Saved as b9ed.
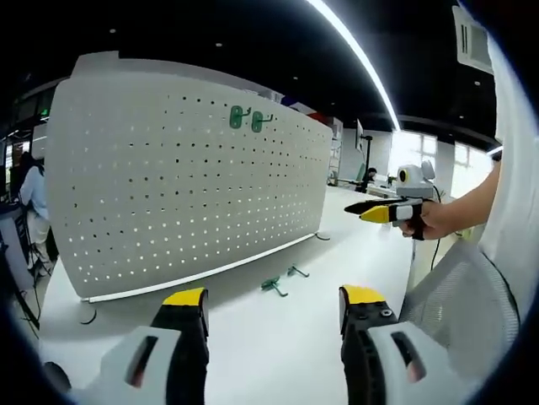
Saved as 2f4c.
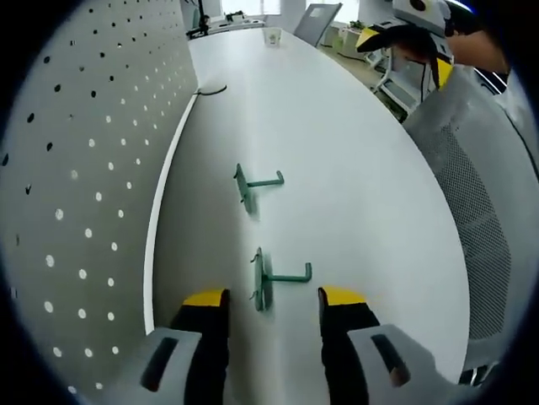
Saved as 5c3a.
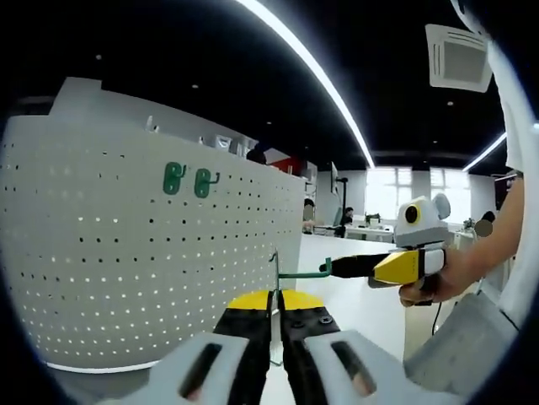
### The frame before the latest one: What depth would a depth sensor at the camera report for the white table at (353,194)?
Approximately 6.3 inches.

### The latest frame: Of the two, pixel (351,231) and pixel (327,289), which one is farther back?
Pixel (351,231).

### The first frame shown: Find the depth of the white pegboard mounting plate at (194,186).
Approximately 11.0 inches.

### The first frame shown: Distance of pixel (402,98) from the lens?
Approximately 103.1 inches.

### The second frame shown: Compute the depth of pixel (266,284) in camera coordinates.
Approximately 4.9 inches.

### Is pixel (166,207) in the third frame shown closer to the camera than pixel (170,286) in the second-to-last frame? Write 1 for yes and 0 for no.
0

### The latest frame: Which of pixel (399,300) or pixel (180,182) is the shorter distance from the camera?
Pixel (180,182).

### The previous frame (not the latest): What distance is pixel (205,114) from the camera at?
Approximately 9.0 inches.

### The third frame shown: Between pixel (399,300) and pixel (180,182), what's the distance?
Approximately 27.9 inches.

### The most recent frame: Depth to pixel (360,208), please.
Approximately 198.3 inches.

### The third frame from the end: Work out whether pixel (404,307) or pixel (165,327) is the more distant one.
Pixel (404,307).

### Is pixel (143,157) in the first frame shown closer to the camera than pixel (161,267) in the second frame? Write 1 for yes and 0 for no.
0

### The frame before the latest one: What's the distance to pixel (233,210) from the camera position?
Approximately 6.1 inches.

